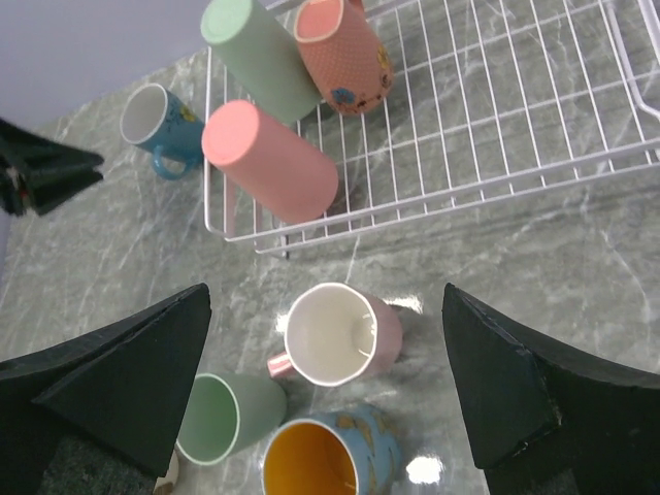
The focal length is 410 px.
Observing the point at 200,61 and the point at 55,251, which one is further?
the point at 55,251

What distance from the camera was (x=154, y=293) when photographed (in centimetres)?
57.1

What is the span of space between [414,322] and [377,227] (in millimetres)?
104

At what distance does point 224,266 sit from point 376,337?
0.935ft

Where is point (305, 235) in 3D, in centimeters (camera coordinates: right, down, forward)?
(-3.8, -1.2, 48.8)

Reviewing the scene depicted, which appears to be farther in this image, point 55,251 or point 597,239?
point 55,251

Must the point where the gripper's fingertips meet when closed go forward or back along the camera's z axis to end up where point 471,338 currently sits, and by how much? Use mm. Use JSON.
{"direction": "back", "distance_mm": 34}

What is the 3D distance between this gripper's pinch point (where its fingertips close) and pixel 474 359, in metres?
0.058

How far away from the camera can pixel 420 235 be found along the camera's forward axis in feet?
1.415

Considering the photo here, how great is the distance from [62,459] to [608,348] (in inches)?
15.43

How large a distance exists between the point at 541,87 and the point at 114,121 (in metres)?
0.668

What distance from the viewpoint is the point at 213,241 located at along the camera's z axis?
0.546m

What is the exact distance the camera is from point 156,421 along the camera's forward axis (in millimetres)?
108

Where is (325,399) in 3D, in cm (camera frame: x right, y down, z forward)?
(-1.3, 16.5, 43.3)

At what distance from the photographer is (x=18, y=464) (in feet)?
0.214

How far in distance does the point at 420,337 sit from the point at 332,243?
145 millimetres

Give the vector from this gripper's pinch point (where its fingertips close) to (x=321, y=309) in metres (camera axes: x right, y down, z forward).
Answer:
(-0.010, 0.040, 0.219)

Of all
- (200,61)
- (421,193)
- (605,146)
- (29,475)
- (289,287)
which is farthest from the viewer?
(200,61)

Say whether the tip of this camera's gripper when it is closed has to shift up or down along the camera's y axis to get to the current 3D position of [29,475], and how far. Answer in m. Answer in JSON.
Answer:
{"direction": "down", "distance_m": 0.021}

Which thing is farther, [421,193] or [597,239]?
[421,193]

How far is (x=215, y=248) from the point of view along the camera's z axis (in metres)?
0.543

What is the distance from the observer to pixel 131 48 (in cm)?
64.3

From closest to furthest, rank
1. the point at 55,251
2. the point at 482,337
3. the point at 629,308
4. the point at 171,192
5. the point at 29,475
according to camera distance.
the point at 29,475 → the point at 482,337 → the point at 629,308 → the point at 171,192 → the point at 55,251

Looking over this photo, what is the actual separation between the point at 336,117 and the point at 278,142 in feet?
0.603

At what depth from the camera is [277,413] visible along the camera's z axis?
1.381ft

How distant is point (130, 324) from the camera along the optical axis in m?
0.104

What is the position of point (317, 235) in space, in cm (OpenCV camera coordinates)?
(-2.4, -1.1, 48.1)
